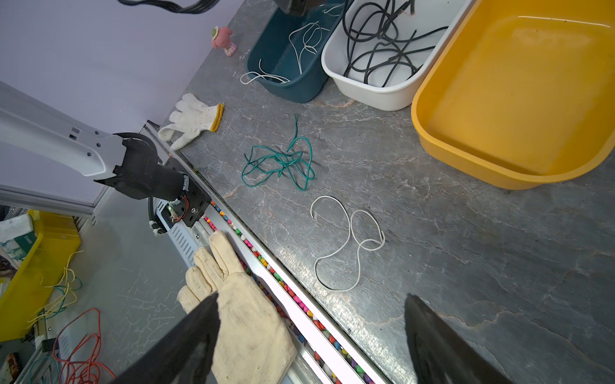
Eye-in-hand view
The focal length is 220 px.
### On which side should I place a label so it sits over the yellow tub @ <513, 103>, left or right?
right

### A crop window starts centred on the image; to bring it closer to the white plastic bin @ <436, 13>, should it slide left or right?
right

